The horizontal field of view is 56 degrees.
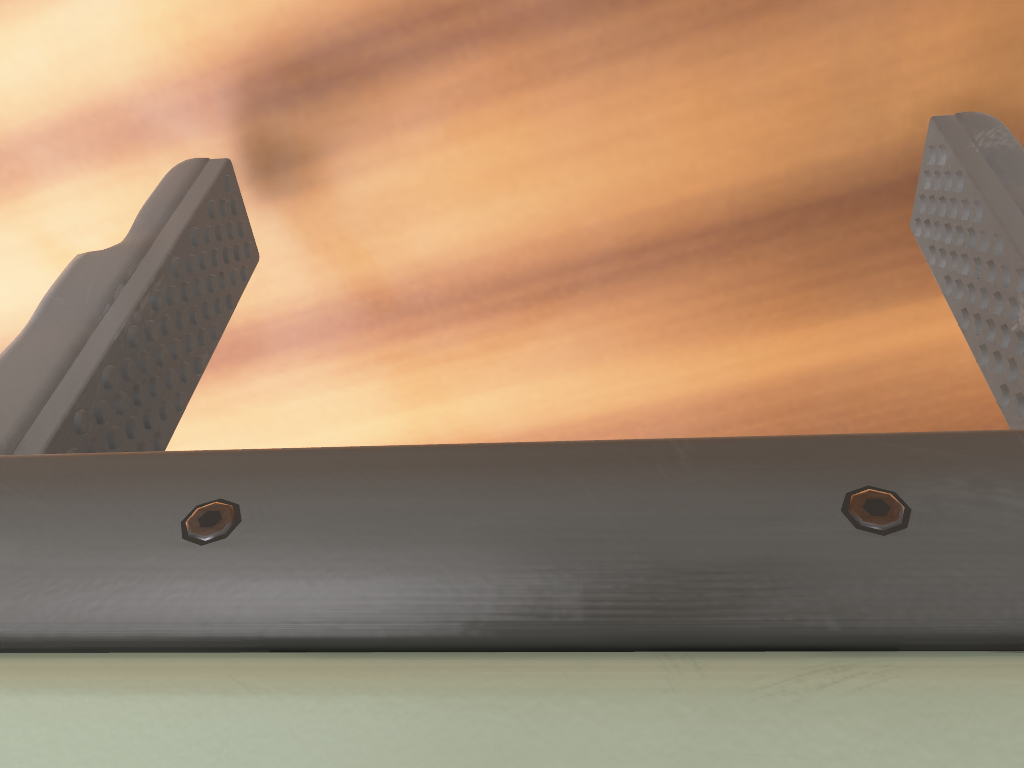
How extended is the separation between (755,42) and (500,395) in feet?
0.29

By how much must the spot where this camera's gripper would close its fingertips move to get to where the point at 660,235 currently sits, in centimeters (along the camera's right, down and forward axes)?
(1.8, 0.4, 2.0)

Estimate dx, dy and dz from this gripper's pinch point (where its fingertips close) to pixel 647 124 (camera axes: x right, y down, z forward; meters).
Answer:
(0.014, -0.013, 0.006)

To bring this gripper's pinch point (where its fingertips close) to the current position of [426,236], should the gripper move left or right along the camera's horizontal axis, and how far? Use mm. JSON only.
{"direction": "left", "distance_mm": 26}

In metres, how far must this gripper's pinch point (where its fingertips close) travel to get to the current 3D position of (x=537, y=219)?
0.02

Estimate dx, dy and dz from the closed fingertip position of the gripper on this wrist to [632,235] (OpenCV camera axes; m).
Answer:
(0.013, 0.004, 0.020)

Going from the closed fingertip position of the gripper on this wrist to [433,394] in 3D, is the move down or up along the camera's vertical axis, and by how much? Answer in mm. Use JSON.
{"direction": "down", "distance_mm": 34}

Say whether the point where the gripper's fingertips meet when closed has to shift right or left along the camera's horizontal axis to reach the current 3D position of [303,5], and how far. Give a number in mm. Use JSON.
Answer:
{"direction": "left", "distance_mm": 44}

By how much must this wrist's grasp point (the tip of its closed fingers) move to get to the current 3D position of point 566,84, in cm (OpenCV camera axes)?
(0.0, -1.8, 0.2)

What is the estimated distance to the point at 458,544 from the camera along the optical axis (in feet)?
0.23

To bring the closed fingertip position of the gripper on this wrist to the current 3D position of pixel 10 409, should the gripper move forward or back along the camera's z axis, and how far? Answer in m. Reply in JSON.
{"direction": "back", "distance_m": 0.050}

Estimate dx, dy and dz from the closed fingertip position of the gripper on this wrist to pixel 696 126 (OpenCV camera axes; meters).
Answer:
(0.022, -0.012, 0.006)

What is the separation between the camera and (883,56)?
15.6 cm

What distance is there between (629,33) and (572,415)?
0.08 metres

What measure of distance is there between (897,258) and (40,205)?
0.533ft

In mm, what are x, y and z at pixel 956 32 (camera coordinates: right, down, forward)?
(71, -56, 153)

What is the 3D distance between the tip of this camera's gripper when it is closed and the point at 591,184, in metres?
0.01

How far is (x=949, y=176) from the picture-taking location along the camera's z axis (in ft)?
0.46

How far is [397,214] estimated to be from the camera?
18.1 centimetres

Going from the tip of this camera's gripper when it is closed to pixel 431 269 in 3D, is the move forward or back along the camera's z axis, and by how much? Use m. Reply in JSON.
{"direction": "forward", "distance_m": 0.028}
